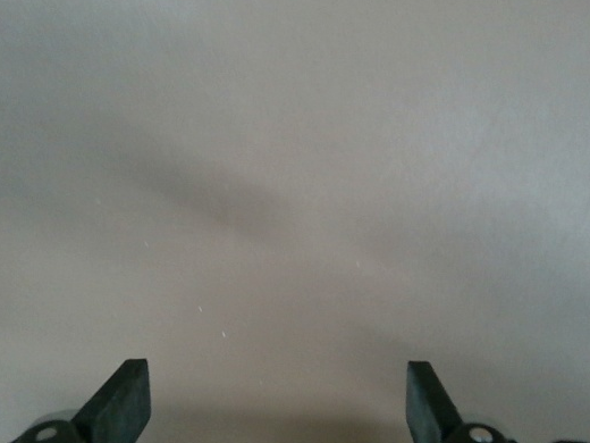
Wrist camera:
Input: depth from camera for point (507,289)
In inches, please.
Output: 12.0 inches
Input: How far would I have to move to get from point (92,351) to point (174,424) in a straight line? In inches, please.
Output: 3.3 inches
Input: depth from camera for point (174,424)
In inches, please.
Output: 13.5 inches
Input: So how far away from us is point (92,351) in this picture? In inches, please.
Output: 12.9 inches
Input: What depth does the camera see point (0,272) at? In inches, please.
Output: 12.4 inches
